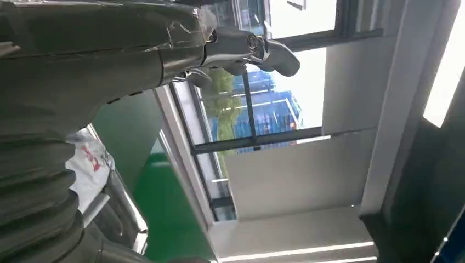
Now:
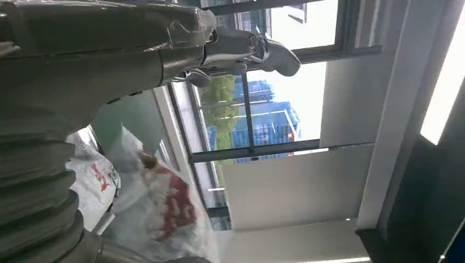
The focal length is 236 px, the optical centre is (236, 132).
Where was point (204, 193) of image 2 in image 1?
[208, 184]
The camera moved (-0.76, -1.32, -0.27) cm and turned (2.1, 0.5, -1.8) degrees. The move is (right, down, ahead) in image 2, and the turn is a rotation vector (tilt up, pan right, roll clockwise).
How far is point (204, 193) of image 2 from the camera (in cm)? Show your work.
In image 1: (208, 184)
Lens distortion: small
Without the rotation = (208, 184) rotated by (-2.1, -0.5, 1.8) degrees = (204, 192)
Disparity in y = 192 - 193 = -1 px, too small to triangulate
Depth by eye: about 381.1 cm
